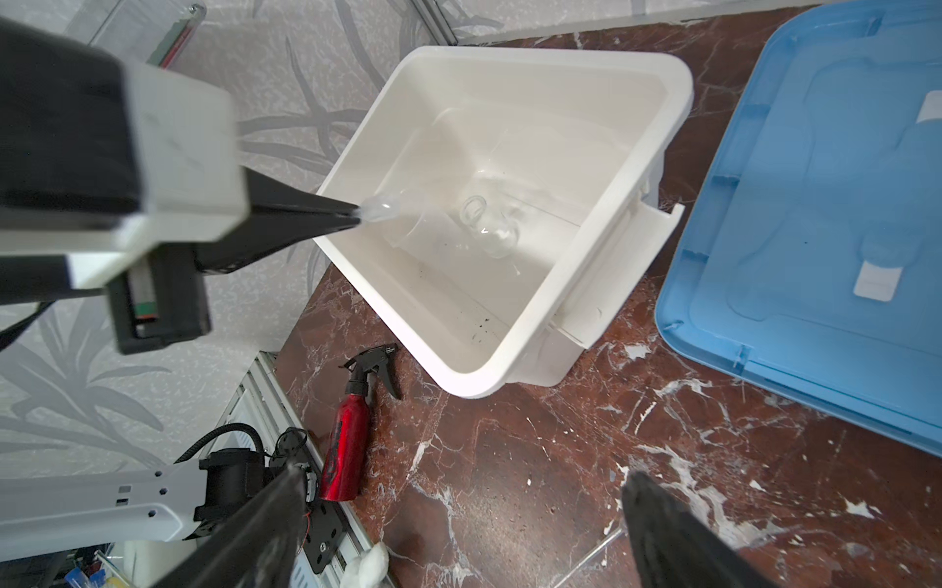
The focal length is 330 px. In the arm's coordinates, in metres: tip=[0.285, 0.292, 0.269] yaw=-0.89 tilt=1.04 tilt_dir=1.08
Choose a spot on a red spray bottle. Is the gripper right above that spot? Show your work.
Red spray bottle: at (346, 447)
Where the gripper would land: (618, 473)
Offset right in the picture ≈ -0.309 m
Offset up in the picture ≈ 0.029 m
Picture right, in the arm's axes = (cos(yaw), sin(yaw)) = (cos(-0.89), sin(-0.89)) = (0.629, -0.777)
Picture up, in the arm's axes = (-sin(yaw), cos(yaw)) = (0.777, 0.629)
Move = offset right · picture right + offset up · picture up = -0.309 · (0.629, -0.777) + 0.029 · (0.777, 0.629) = (-0.172, 0.258) m
Target = tip + move = (0.285, 0.292) + (-0.172, 0.258) = (0.113, 0.550) m
Distance to move = √((-0.172)² + 0.258²) = 0.310 m
Lined up (within 0.02 m)? 0.310 ≥ 0.02, so no
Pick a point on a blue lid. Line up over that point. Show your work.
Blue lid: at (816, 204)
Where the gripper would land: (618, 473)
Offset right in the picture ≈ 0.190 m
Offset up in the picture ≈ 0.186 m
Picture right, in the arm's axes = (cos(yaw), sin(yaw)) = (cos(-0.89), sin(-0.89)) = (0.629, -0.777)
Picture up, in the arm's axes = (-sin(yaw), cos(yaw)) = (0.777, 0.629)
Move = offset right · picture right + offset up · picture up = 0.190 · (0.629, -0.777) + 0.186 · (0.777, 0.629) = (0.264, -0.031) m
Target = tip + move = (0.285, 0.292) + (0.264, -0.031) = (0.549, 0.261) m
Distance to move = √(0.264² + (-0.031)²) = 0.266 m
Lined up already (within 0.02 m)? 0.266 ≥ 0.02, so no
